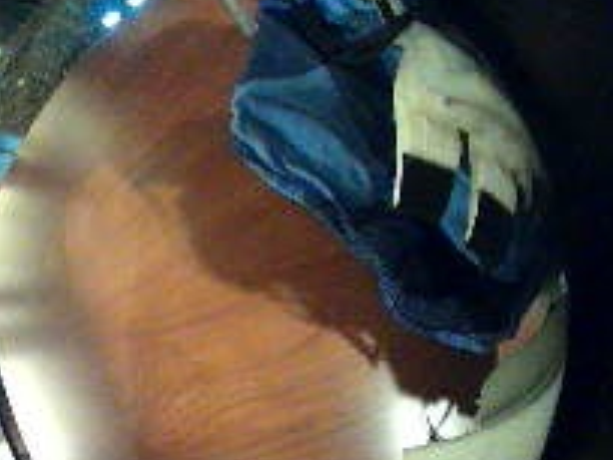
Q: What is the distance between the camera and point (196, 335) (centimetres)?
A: 10.9
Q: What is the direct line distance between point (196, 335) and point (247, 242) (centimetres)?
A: 6.1
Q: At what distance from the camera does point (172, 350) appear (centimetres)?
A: 10.6
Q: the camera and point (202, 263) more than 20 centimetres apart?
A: No.
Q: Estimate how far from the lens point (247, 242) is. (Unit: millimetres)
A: 121
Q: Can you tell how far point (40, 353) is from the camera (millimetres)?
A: 95
